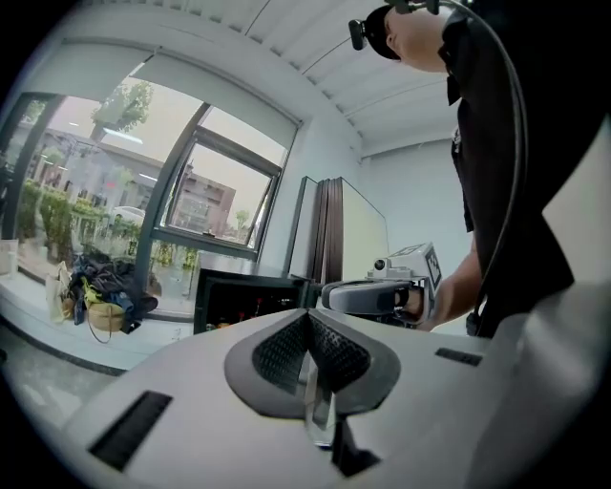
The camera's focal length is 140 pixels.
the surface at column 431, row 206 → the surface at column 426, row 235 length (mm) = 318
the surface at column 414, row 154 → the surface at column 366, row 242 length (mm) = 1423
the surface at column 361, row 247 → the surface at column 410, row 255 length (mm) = 901
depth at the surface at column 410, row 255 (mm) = 175
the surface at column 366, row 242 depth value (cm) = 110.5
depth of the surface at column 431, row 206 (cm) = 119.9
